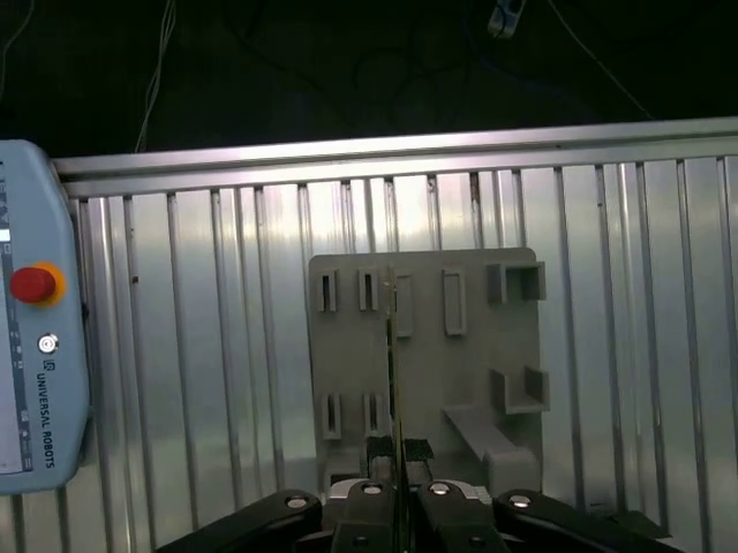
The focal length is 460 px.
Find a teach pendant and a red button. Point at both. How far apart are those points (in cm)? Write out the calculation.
Teach pendant: at (34, 370), depth ≈ 37.6 cm
Red button: at (34, 282), depth ≈ 35.8 cm
Difference in the image plane ≈ 7.4 cm
Depth difference = 37.6 - 35.8 = 1.8 cm
Distance = √(difference in the image plane² + depth difference²) = √(7.4² + 1.8²) = 7.6 cm
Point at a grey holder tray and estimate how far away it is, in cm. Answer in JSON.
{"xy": [427, 391], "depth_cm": 41.4}
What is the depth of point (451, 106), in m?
1.23
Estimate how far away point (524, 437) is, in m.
0.42
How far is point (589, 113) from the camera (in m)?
1.24
